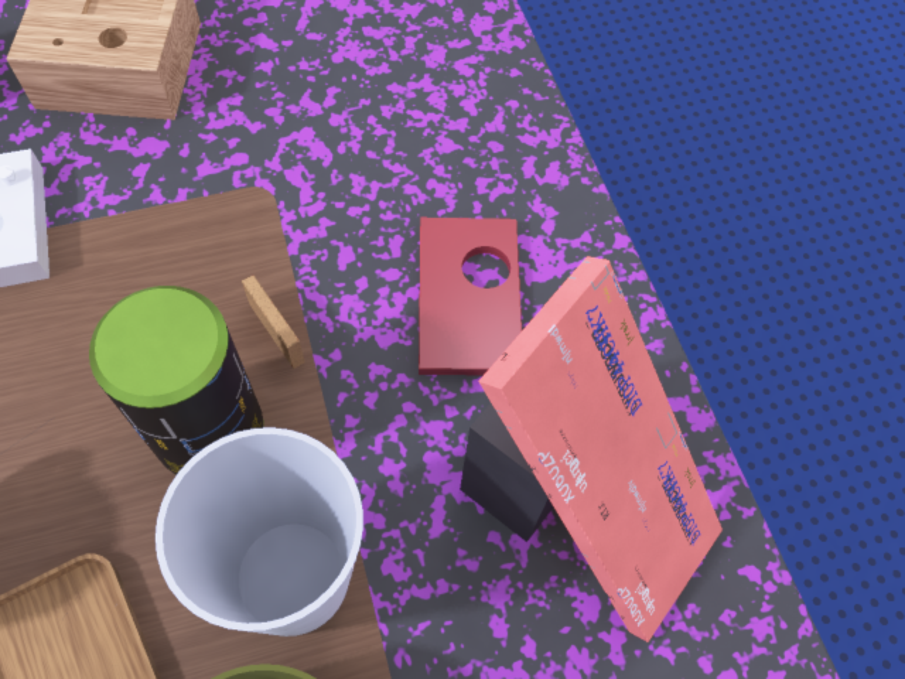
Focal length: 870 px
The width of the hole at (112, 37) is 2cm.
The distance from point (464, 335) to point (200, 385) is 19cm.
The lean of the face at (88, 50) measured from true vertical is 90°.
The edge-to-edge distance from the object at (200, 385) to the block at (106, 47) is 21cm.
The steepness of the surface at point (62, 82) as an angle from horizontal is 90°.
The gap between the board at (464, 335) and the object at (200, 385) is 10cm.
